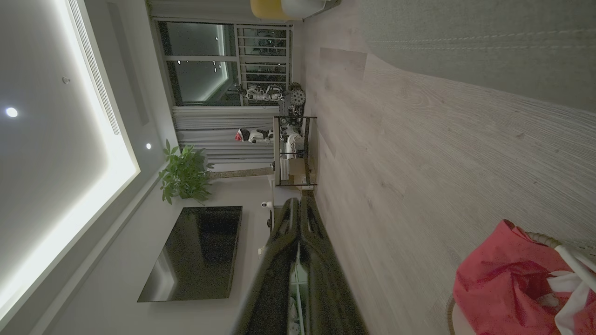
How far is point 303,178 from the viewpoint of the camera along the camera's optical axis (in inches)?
99.78

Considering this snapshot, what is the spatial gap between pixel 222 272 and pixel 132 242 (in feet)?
4.098

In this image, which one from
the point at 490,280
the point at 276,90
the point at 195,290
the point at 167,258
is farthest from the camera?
the point at 276,90

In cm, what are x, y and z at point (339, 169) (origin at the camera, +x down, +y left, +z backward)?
(1.6, -31.1, -172.3)

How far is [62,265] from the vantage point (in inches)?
81.36

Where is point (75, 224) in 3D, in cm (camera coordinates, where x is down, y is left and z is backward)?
(61.2, 236.9, -241.7)

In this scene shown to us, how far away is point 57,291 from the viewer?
1979 millimetres

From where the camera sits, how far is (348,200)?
155.1 centimetres

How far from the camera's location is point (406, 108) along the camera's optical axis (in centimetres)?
85.0

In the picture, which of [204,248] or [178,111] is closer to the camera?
[204,248]

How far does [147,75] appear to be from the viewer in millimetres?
3441

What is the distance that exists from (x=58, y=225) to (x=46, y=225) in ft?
0.452

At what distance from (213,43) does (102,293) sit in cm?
340.8

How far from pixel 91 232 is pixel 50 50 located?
1939 mm

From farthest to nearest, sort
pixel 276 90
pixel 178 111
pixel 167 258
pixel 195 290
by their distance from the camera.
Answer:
1. pixel 178 111
2. pixel 276 90
3. pixel 167 258
4. pixel 195 290

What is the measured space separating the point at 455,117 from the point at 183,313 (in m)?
2.240

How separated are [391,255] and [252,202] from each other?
86.72 inches

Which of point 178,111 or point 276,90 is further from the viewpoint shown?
point 178,111

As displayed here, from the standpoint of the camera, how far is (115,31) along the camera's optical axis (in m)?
3.027

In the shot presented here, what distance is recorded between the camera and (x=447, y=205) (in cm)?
66.4

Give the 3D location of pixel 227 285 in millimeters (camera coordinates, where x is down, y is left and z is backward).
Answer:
(999, 593, -1964)

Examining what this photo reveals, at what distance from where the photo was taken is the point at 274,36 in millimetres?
3472
